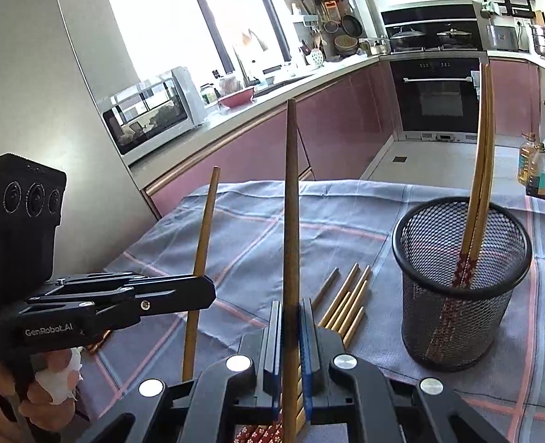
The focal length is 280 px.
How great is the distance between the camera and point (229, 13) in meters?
1.628

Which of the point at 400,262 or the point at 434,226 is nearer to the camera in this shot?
the point at 400,262

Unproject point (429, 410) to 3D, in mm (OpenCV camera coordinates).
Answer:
(39, 47, 50)

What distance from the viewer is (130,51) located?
1.132 m

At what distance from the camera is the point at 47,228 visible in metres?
0.152

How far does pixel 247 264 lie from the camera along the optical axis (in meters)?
0.340

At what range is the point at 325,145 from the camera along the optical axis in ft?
4.517

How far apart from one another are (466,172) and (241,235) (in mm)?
1802

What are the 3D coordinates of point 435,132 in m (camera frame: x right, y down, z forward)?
(1.363, -0.779, 1.996)

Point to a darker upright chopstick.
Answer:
(292,208)

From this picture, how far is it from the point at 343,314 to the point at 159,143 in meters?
0.883

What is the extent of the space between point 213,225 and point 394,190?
0.283m

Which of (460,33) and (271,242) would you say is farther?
(460,33)

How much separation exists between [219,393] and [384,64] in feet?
8.049

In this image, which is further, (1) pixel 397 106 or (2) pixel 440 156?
(1) pixel 397 106

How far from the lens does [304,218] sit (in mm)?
381

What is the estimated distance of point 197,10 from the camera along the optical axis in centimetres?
141.1

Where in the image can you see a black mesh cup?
[426, 324]

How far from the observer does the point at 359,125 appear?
1.700 meters
